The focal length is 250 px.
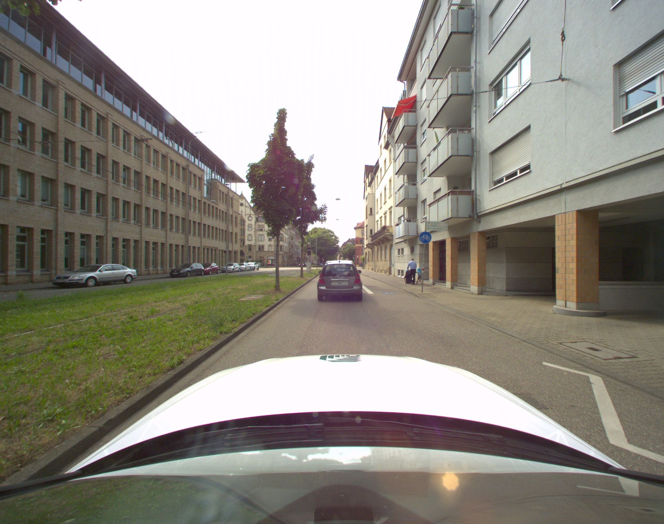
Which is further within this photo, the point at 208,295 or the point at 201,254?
the point at 201,254

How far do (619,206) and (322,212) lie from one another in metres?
16.4

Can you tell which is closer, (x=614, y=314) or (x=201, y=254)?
(x=614, y=314)

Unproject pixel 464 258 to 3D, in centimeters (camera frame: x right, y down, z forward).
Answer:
(761, -11, 1484)

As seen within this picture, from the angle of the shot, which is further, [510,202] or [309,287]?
[309,287]

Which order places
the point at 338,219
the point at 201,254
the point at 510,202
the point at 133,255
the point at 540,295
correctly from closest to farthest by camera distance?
the point at 510,202 < the point at 540,295 < the point at 133,255 < the point at 201,254 < the point at 338,219

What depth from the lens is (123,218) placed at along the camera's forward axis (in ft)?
78.3

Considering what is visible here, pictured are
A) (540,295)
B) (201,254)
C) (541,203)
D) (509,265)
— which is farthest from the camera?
(201,254)

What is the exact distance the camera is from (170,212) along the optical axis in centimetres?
2980

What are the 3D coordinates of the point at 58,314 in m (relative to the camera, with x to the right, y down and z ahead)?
(-7.37, 1.40, 6.57)

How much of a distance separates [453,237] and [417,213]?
5961 mm

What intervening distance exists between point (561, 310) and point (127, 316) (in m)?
11.7

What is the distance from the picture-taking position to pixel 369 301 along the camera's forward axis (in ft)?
30.6

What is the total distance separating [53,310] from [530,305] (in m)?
14.7

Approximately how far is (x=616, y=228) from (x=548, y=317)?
9061 millimetres

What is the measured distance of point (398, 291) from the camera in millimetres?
13238

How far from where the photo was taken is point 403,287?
48.0ft

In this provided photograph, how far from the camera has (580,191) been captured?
21.3ft

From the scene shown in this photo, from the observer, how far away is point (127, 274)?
59.2ft

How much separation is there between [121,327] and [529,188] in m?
12.0

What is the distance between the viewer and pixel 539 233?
11.2 metres

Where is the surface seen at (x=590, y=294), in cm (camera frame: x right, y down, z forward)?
(678, 90, 663)

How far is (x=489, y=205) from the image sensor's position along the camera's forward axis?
1027cm
